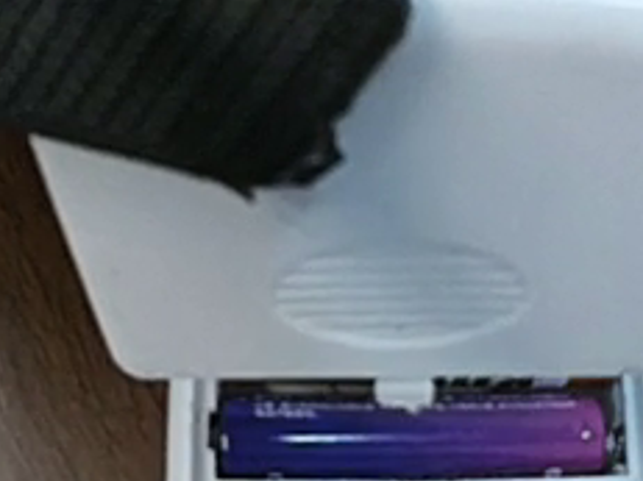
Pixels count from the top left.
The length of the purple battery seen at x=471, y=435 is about 4.2 cm.
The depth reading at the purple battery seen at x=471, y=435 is 9.8 cm.
